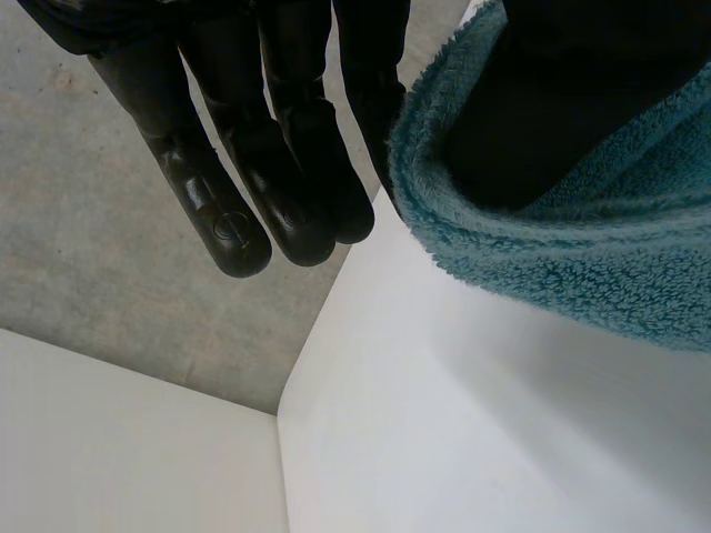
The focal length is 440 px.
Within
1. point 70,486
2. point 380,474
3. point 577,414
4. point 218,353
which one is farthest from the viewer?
point 218,353

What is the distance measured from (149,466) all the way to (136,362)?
203 millimetres

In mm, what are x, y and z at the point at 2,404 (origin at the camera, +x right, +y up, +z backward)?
(-356, -136, -436)

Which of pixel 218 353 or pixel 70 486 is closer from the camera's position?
pixel 70 486

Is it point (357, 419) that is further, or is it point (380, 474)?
point (357, 419)

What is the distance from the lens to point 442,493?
0.809 ft

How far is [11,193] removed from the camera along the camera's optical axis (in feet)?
1.728

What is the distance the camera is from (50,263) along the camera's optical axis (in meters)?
0.554

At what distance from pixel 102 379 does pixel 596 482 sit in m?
0.562

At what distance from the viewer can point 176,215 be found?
0.576 metres

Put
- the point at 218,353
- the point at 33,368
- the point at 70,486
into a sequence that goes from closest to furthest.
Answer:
the point at 70,486, the point at 33,368, the point at 218,353

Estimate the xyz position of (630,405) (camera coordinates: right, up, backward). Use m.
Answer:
(0.108, -0.054, -0.170)

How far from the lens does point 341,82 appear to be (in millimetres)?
587

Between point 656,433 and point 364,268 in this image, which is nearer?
point 656,433

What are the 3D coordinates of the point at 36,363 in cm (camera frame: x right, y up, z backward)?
(-38.2, -11.2, -51.4)

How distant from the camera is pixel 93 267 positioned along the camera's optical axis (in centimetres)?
56.6

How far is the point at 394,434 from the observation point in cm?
31.9

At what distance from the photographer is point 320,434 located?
454mm

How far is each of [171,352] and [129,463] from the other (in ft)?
0.654

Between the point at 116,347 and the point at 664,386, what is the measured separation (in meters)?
0.626

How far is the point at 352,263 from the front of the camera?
603 millimetres

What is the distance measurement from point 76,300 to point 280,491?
1.189 ft

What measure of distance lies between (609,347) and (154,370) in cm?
59.2
